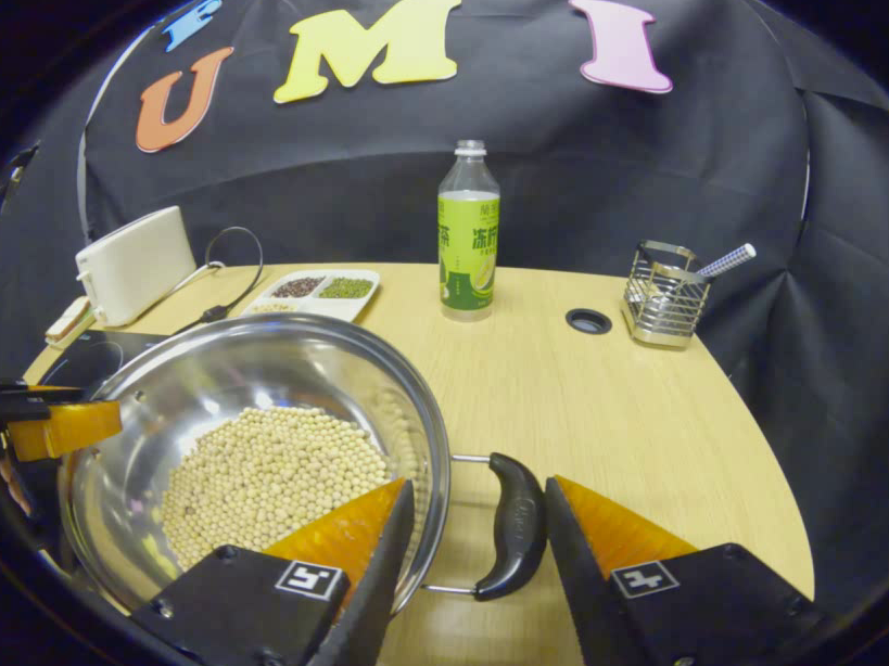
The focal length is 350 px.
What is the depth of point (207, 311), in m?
0.358
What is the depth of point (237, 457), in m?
0.201
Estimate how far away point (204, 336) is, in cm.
21.8
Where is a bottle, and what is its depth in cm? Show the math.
Position in the image: (468, 234)
Edge pixels: (437, 228), (498, 228)
Size in pixels = 498 - 437 = 61 px
True size ≈ 6.1 cm
Depth = focal length · true size / size in pixels = 350 · 6.1 / 61 = 35.0 cm
